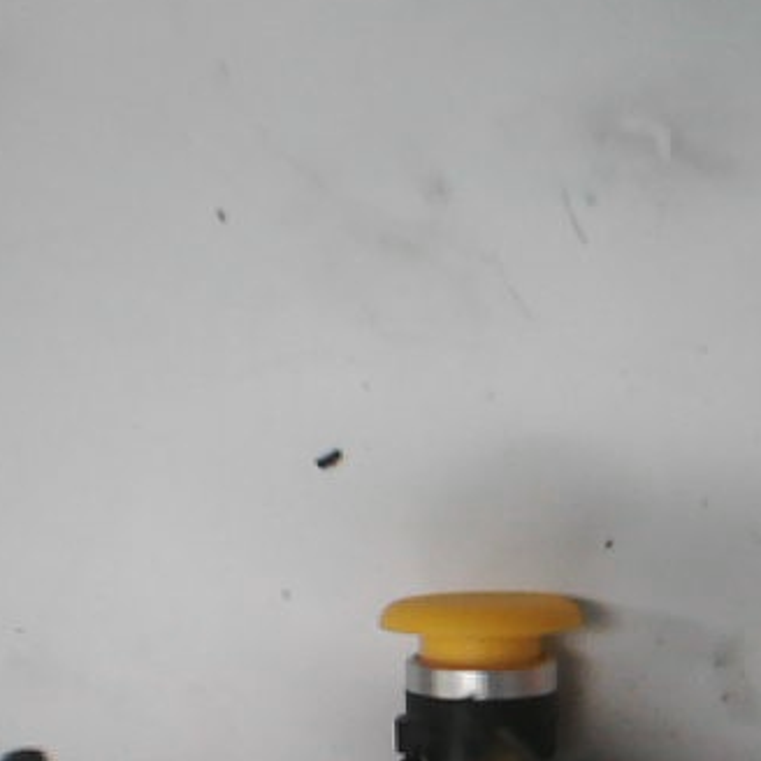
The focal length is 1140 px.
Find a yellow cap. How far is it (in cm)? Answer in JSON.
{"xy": [479, 632], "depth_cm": 21.2}
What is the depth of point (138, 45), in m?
0.261
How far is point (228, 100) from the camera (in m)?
0.255
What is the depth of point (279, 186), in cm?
25.1
